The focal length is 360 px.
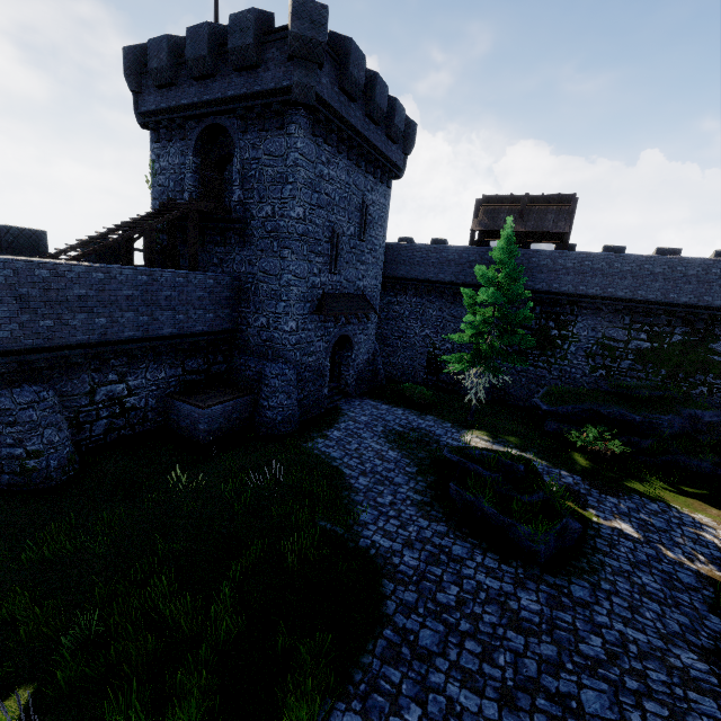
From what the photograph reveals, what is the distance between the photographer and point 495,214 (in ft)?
83.1

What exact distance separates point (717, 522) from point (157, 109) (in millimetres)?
29176

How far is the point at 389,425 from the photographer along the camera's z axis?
1861 centimetres

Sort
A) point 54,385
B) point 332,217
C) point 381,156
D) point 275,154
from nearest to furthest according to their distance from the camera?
point 54,385 < point 275,154 < point 332,217 < point 381,156

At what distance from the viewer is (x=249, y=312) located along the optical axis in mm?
17406

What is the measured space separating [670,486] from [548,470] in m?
5.41

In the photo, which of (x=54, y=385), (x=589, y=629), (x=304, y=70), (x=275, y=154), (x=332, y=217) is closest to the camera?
(x=589, y=629)

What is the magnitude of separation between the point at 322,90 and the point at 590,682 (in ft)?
63.8

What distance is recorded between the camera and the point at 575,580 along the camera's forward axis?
28.7ft

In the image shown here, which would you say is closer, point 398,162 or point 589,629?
point 589,629

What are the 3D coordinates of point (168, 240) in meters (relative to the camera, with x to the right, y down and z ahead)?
(-8.78, -5.49, 16.48)

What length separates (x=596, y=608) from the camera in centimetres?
796

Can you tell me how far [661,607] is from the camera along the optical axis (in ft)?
27.6

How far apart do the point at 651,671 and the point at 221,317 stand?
17.4m

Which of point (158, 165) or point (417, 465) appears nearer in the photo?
point (417, 465)

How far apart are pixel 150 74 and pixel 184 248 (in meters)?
7.80

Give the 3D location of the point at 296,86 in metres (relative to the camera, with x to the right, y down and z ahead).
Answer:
(-2.46, -10.62, 13.96)

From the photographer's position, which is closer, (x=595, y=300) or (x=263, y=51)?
(x=263, y=51)

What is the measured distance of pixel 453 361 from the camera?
1828 cm

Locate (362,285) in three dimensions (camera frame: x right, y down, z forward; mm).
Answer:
(103, -4572, 22000)

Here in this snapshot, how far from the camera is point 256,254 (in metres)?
16.7

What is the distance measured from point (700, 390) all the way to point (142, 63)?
34.7m

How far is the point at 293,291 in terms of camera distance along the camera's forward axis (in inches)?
643
